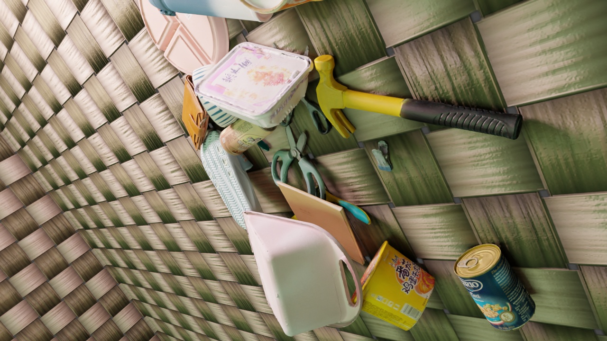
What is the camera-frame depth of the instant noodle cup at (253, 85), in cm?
70.5
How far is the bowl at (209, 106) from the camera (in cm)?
80.1
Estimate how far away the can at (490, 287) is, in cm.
66.8
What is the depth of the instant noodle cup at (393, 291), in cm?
78.9
